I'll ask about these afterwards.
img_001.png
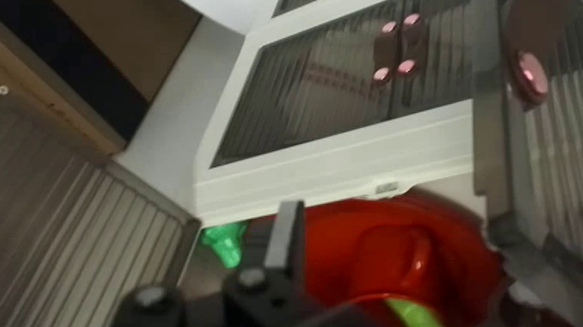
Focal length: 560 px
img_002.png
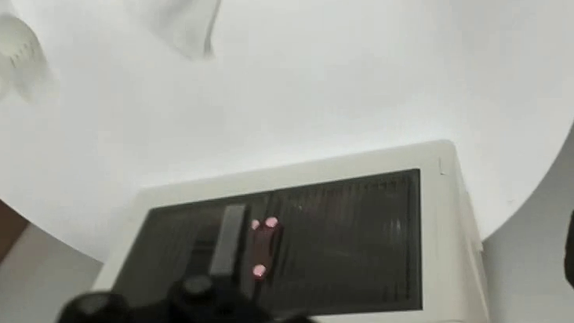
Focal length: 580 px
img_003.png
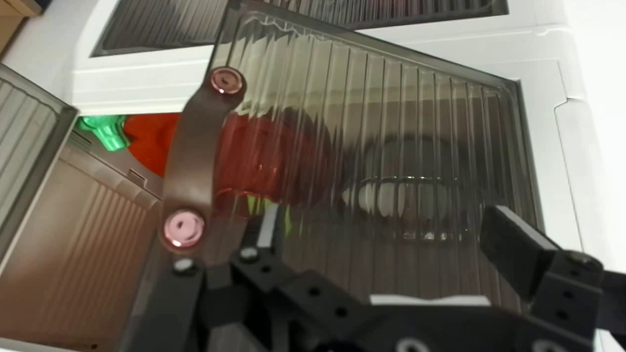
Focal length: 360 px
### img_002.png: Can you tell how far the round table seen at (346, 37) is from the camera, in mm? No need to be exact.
707

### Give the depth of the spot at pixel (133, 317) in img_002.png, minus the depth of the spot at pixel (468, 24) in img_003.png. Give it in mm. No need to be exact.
-170

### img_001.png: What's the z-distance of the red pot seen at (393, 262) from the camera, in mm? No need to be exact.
492

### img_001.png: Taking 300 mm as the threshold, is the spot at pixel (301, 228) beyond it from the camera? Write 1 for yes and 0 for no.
0

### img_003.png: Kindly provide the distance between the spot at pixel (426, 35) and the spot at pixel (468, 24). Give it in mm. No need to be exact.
32

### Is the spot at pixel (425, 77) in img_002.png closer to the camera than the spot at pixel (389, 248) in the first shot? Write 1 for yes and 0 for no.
0

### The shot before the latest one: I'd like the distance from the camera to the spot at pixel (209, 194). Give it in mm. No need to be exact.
852

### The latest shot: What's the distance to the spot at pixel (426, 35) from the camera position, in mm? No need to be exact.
286

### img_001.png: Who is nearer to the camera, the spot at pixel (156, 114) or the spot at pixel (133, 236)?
spot at pixel (133, 236)

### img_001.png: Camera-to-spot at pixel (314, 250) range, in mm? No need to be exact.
582

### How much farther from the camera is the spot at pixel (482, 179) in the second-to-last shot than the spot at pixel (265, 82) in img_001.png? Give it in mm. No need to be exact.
124

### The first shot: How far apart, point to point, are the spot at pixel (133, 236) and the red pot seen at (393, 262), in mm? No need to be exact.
229

